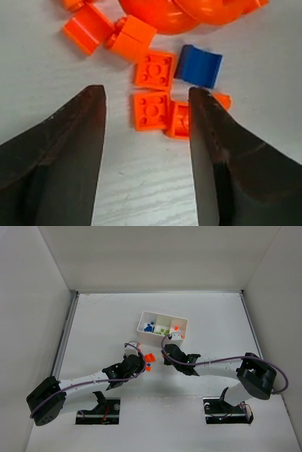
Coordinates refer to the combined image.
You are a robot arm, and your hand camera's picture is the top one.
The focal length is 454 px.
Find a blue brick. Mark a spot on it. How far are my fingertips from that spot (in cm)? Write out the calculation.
Where the fingertips would meet: at (152, 96), depth ≈ 14.9 cm
Blue brick: at (199, 66), depth ≈ 19.6 cm
Forward = object depth − fingertip depth = 19.6 − 14.9 = 4.7 cm
Right of the fingertips ≈ 1.8 cm
Down from the fingertips ≈ -0.8 cm
Distance = √(forward² + right² + down²) = √(4.7² + 1.8² + (-0.8)²) = 5.1 cm
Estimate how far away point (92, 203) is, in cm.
12.7
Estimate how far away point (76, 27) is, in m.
0.180
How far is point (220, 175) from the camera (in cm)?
8.2
